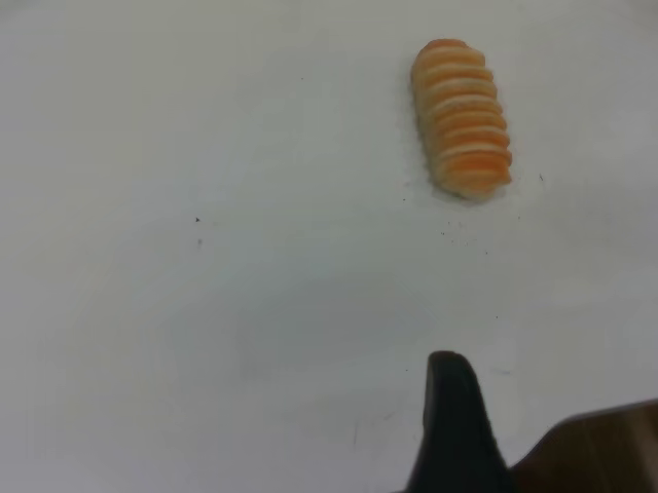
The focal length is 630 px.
1. Find the depth of the surface at [210, 234].
a. 0.339 meters b. 0.709 meters c. 1.025 meters d. 0.490 meters
d
2. What's the as-the-crow-flies distance from the surface at [328, 362] to the surface at [411, 177]?
a. 0.270 meters b. 0.166 meters c. 0.103 meters d. 0.437 meters
b
3. Which is closer: the surface at [494, 90], the surface at [328, 362]?
a. the surface at [328, 362] b. the surface at [494, 90]
a
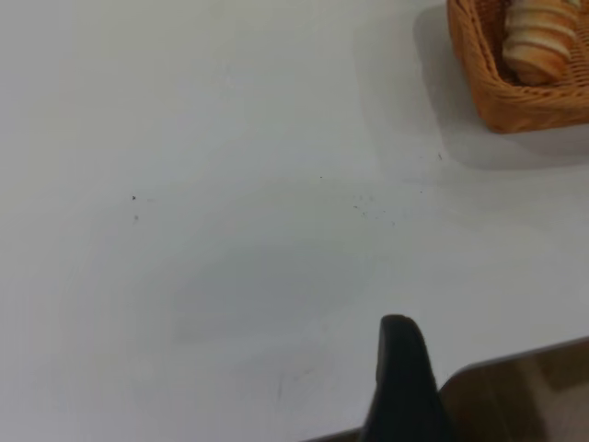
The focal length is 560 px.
4. Find the depth of the surface at [315, 179].
a. 0.857 meters b. 0.496 meters
b
5. What's the as-the-crow-flies distance from the surface at [260, 124] to the surface at [424, 178]?
a. 0.158 meters b. 0.238 meters c. 0.104 meters
a
